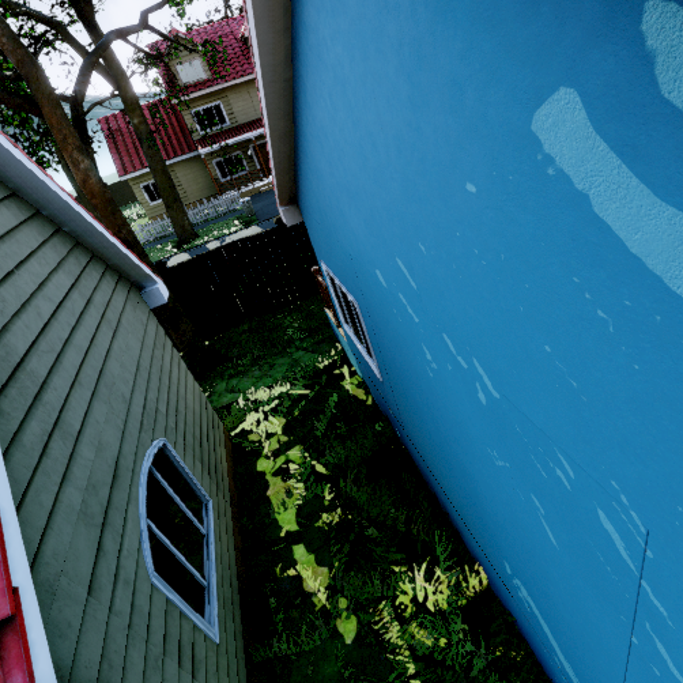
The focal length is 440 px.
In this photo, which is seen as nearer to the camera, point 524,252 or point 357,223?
point 524,252

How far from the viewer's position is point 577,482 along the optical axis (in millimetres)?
2045

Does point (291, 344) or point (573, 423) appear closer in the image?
point (573, 423)

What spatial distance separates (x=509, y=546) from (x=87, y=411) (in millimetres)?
3993

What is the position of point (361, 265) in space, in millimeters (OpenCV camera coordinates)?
(228, -817, 4754)

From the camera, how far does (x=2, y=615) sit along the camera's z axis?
2075 mm

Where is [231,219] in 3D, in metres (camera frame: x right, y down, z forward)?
(-6.17, -6.92, 25.38)

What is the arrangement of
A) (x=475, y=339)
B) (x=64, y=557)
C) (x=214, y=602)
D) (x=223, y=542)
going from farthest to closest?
(x=223, y=542)
(x=214, y=602)
(x=64, y=557)
(x=475, y=339)

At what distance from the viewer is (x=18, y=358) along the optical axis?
3509 millimetres

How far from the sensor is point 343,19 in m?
2.52

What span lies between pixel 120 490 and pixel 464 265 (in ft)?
12.0

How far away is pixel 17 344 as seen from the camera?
358 cm

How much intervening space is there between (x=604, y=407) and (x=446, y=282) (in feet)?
4.04

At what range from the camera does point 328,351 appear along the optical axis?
1056 centimetres

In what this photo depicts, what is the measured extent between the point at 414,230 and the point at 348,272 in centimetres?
287

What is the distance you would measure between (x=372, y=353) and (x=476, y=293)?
4.13 m

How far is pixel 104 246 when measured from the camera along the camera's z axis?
610 centimetres

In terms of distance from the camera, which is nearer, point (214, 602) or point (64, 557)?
point (64, 557)

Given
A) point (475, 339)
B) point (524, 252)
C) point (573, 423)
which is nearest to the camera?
point (524, 252)

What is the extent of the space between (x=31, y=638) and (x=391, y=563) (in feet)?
15.1

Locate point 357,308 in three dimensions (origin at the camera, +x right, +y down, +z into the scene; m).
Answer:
(0.23, -0.45, 5.97)

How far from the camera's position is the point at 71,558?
3075 mm

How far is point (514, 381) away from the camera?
2.26 meters
